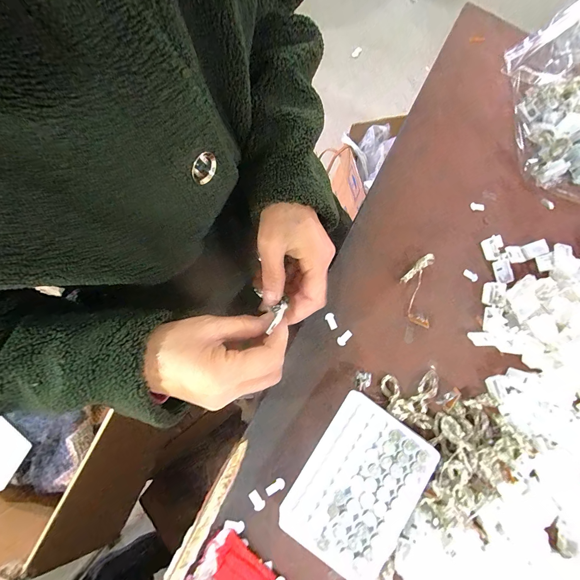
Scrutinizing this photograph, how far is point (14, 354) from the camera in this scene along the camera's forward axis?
0.207 m

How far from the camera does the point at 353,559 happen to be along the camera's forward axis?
25.5 centimetres

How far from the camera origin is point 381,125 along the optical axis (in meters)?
0.874

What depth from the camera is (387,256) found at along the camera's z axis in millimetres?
342

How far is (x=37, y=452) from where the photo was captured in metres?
0.536

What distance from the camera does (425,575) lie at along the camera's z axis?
277 millimetres

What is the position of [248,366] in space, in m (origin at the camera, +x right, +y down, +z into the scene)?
(-0.030, 0.055, 0.213)

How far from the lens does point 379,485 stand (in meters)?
0.270

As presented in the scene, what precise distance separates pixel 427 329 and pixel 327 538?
0.220 metres

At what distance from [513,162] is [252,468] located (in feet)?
1.540

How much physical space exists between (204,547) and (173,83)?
0.358 m

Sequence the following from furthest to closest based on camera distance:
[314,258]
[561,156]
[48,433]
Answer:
[48,433] > [561,156] > [314,258]

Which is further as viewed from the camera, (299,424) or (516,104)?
(516,104)

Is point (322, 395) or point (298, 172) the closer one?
point (298, 172)

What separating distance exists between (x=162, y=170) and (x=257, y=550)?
1.084 ft

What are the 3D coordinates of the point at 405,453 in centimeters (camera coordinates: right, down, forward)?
(10.7, 15.3, 27.8)

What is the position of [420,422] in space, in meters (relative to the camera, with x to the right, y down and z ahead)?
(0.133, 0.135, 0.304)

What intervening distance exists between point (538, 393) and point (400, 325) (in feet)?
0.522

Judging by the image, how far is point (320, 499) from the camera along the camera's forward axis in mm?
266

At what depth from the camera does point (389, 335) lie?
0.327 m

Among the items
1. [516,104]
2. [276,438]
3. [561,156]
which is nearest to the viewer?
[276,438]

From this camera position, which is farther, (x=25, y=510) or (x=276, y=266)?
(x=25, y=510)

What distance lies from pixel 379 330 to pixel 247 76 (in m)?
0.268
